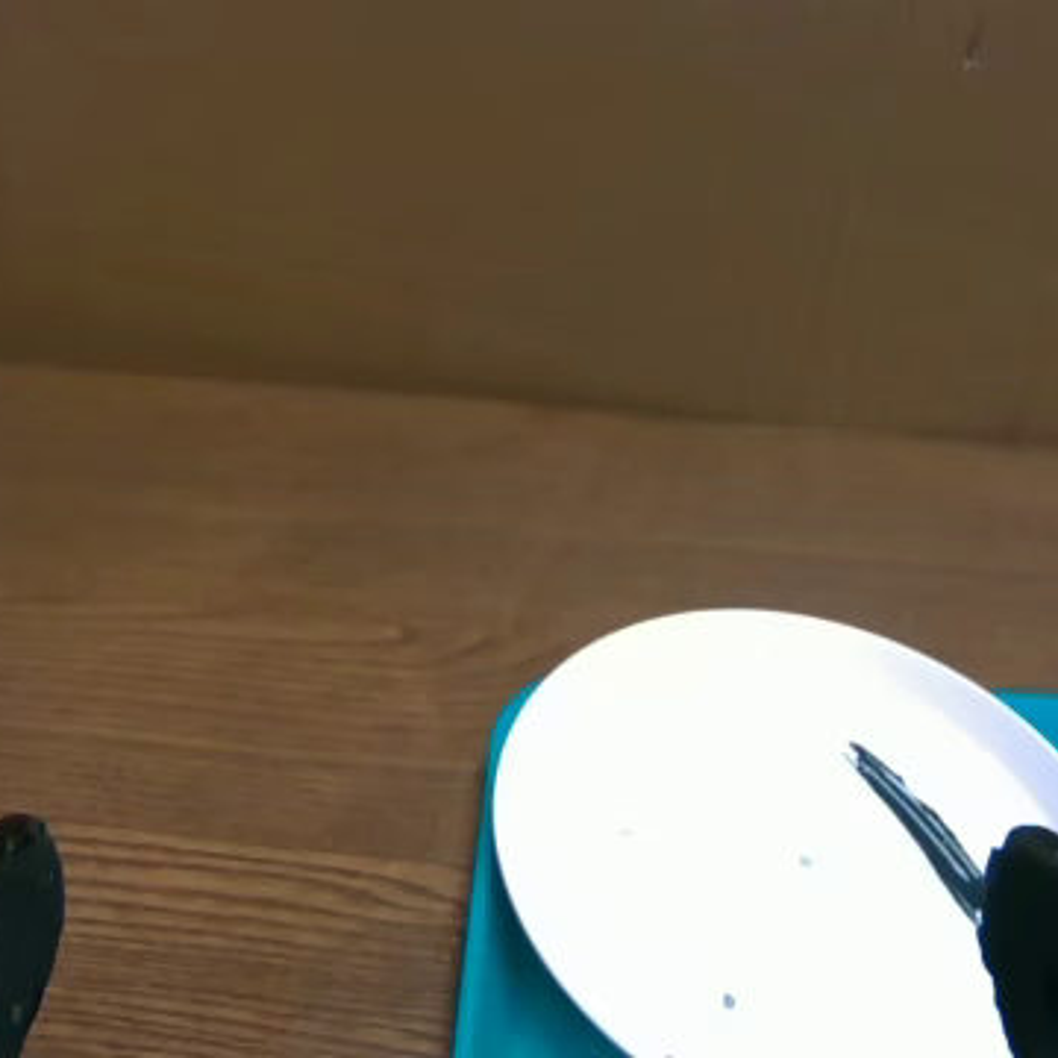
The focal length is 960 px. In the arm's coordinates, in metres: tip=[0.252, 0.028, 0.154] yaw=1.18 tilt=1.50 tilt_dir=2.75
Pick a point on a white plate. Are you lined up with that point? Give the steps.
White plate: at (756, 794)
Going straight down, the gripper lands: below the picture
Gap right in the picture ~ 0.087 m
Gap up in the picture ~ 0.166 m
Picture right, in the arm's axes = (cos(yaw), sin(yaw)) = (cos(1.18), sin(1.18)) = (0.381, 0.925)
Picture up, in the arm's axes = (-sin(yaw), cos(yaw)) = (-0.925, 0.381)
Move = gap right * picture right + gap up * picture up = 0.087 * (0.381, 0.925) + 0.166 * (-0.925, 0.381) = (-0.120, 0.144) m
New position = tip + move = (0.252, 0.028) + (-0.120, 0.144) = (0.132, 0.172) m
Distance to move = sqrt((-0.120)**2 + 0.144**2) = 0.187 m
Lined up (within 0.02 m)? 0.187 >= 0.02, so no
